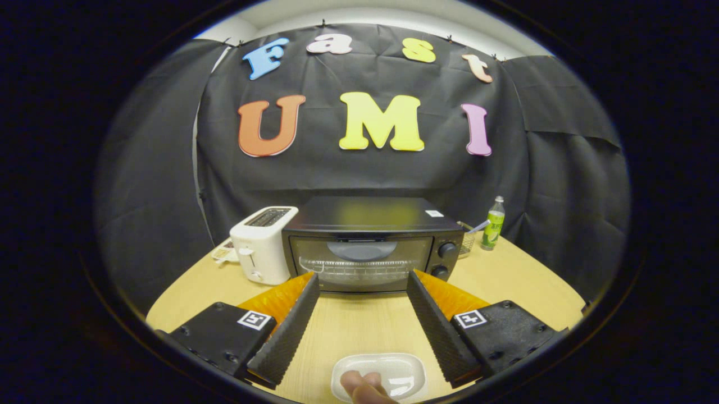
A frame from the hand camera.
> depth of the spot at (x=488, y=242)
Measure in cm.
49.1cm.
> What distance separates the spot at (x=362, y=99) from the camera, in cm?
65.5cm.
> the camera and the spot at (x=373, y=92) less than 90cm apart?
Yep.
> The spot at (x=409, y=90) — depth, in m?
0.665m.
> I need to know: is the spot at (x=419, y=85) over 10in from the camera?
Yep.
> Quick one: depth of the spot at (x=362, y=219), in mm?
319mm.
